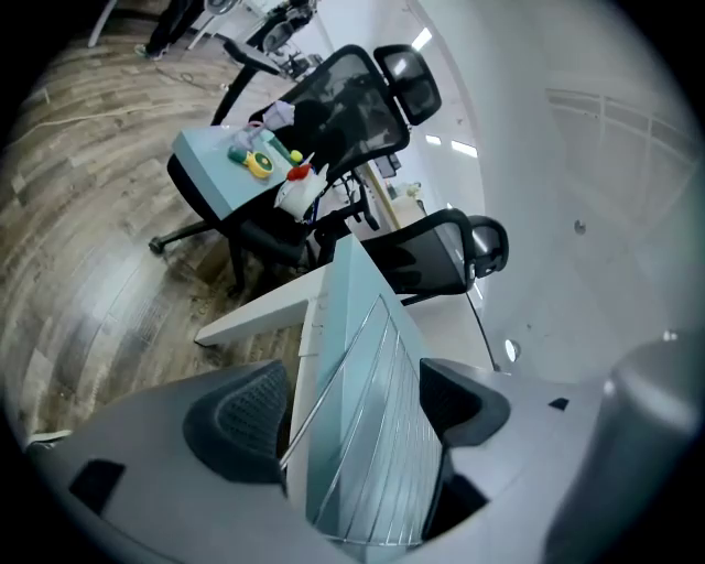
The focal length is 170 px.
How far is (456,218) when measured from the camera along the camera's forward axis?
0.462 m

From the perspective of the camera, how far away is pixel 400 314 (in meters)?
0.279

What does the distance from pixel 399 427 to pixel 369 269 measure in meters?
0.188

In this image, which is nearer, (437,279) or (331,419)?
(331,419)

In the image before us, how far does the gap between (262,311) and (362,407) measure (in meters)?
0.218

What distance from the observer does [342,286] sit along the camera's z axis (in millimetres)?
152

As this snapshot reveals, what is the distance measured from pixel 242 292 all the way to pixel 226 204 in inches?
22.04

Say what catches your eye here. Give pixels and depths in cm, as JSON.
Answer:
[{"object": "rack", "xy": [375, 419], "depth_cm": 11.0}]

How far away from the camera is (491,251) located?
540 millimetres

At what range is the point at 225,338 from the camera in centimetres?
37.3

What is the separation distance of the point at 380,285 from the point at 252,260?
87.3 centimetres

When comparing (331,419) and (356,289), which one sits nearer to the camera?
(331,419)

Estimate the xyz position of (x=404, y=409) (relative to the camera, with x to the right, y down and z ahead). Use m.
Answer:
(0.060, 0.155, 0.165)

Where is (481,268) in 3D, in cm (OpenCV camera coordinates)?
(50.9, -4.8, 56.7)

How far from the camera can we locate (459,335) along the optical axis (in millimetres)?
737

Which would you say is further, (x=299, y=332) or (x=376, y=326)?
(x=299, y=332)

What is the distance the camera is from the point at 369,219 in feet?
1.585

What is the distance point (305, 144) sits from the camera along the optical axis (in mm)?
580
